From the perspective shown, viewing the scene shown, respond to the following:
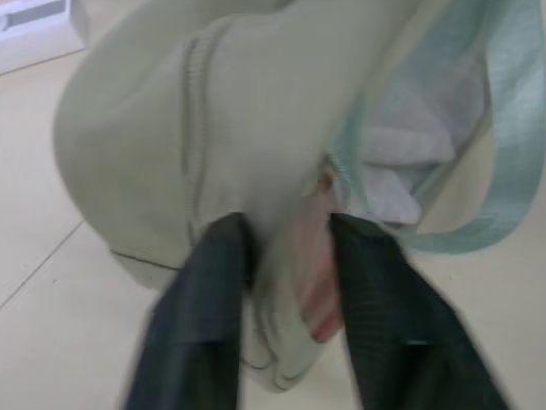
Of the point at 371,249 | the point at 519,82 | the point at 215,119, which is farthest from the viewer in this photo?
the point at 519,82

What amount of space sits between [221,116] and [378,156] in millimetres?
125

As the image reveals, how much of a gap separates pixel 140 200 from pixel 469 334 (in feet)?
0.30

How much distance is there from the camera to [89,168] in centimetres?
12.0

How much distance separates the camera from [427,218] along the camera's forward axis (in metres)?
0.21

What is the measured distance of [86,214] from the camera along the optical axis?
0.14 m

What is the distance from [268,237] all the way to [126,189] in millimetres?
53

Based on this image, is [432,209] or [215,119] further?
[432,209]

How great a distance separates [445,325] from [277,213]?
0.04 m

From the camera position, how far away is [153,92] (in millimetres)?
110

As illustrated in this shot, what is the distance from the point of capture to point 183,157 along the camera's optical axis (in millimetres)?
107

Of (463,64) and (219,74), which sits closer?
(219,74)

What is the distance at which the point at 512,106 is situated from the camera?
0.18 m

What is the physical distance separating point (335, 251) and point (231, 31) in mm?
67

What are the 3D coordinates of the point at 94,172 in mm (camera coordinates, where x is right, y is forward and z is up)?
(-54, 120, 10)

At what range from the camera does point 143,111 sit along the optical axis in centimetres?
11.0

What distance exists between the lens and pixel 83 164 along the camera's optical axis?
120mm

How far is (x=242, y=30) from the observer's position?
4.39 inches

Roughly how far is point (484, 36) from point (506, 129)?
0.04 metres

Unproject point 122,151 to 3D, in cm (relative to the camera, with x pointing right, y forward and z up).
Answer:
(-4.3, 11.3, 1.5)

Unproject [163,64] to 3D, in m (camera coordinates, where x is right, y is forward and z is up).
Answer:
(-0.032, 0.116, 0.041)

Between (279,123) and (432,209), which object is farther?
(432,209)

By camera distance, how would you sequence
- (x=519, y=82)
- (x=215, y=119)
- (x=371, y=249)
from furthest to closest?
(x=519, y=82) > (x=215, y=119) > (x=371, y=249)
